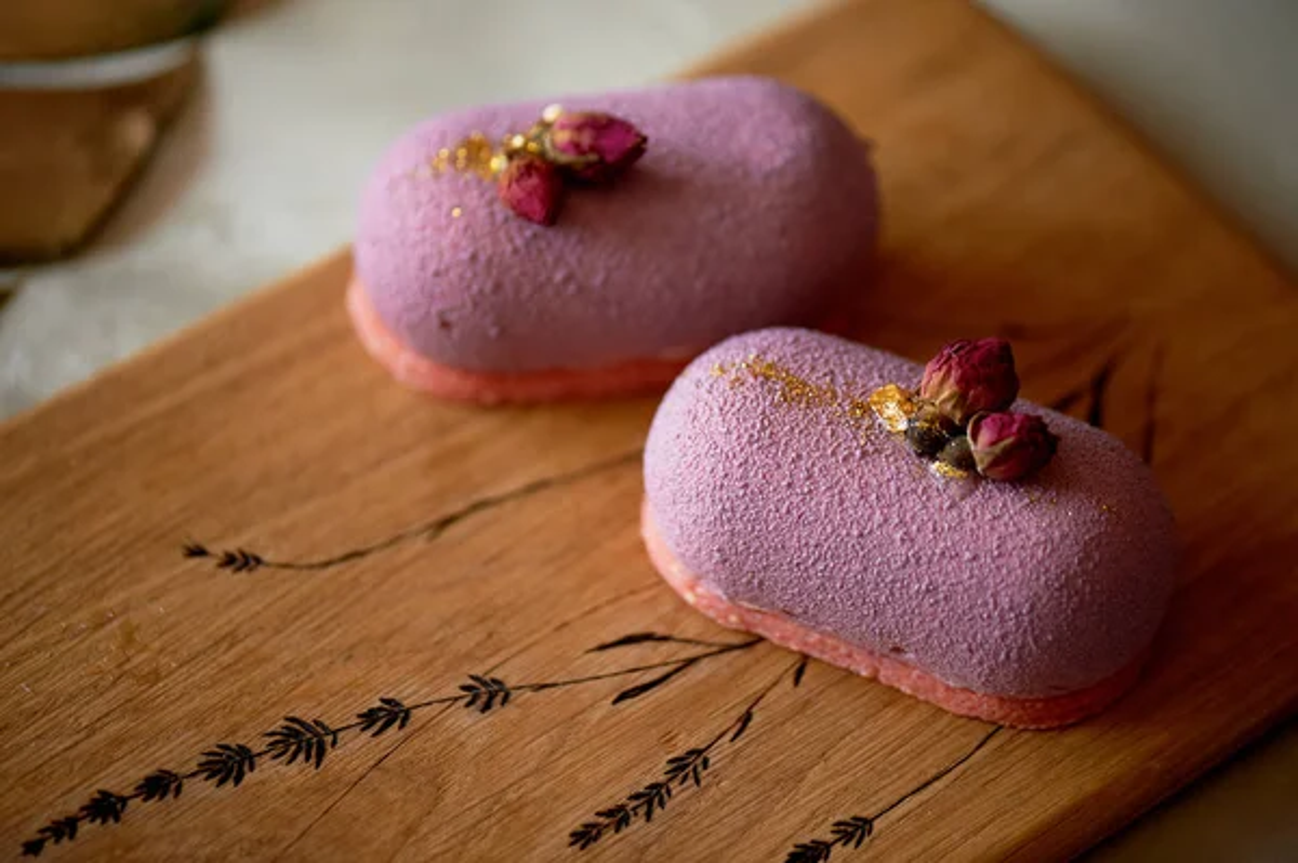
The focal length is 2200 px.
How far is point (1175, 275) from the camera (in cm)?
37.7
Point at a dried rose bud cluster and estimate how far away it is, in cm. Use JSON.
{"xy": [976, 414], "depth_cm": 31.5}
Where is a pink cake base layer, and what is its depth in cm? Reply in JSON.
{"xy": [883, 665], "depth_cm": 33.2}
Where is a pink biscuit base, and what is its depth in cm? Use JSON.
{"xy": [507, 383], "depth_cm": 36.0}
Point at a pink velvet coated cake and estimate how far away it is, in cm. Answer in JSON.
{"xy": [907, 533], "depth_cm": 31.5}
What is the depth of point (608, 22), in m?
0.444
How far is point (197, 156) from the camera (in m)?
0.423
